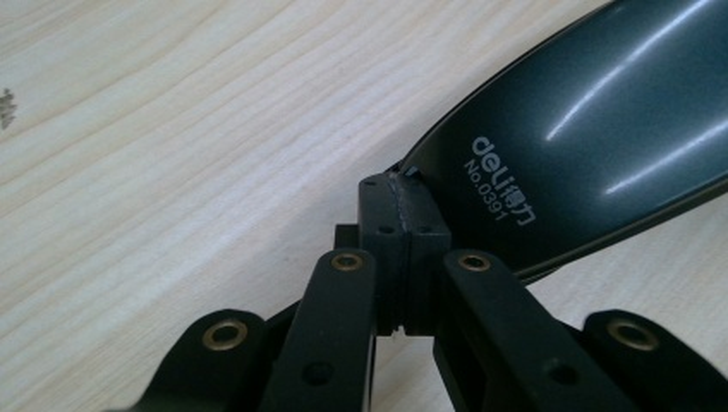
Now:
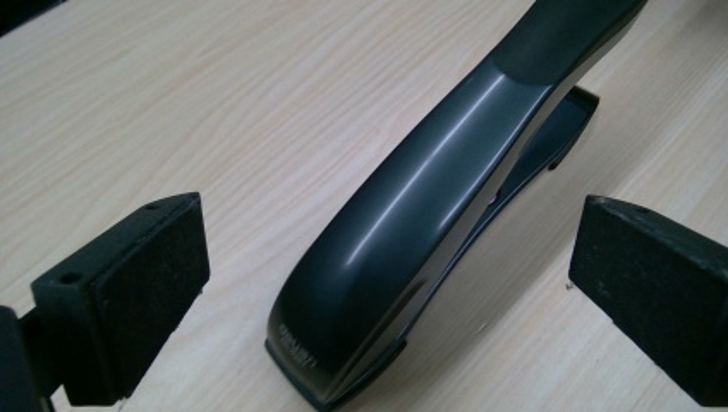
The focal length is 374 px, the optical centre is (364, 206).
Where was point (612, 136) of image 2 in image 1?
out of view
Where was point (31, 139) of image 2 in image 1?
out of view
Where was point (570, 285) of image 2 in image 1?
out of view
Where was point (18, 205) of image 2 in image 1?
out of view
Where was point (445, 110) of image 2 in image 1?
moved
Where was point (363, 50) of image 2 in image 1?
out of view
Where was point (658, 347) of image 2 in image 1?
on the gripper
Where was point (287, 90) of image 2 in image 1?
out of view
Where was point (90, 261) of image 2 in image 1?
on the gripper
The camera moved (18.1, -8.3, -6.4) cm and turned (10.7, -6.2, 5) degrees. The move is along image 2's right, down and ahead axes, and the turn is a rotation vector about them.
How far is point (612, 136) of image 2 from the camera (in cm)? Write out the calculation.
Match in image 1: out of view, so can't triangulate
Estimated depth ≈ 22.3 cm
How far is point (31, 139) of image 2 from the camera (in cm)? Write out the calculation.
Match in image 1: out of view, so can't triangulate
Estimated depth ≈ 27.5 cm
